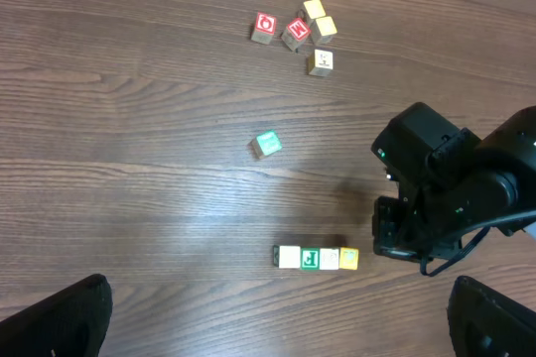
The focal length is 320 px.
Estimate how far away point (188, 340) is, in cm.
42.1
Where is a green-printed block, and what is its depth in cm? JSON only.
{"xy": [310, 253], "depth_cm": 45.7}
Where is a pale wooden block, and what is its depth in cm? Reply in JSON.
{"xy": [297, 31], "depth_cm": 50.1}
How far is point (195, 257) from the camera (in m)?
0.439
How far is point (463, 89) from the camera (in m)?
0.628
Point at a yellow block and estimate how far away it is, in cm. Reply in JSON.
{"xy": [349, 254], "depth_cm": 47.4}
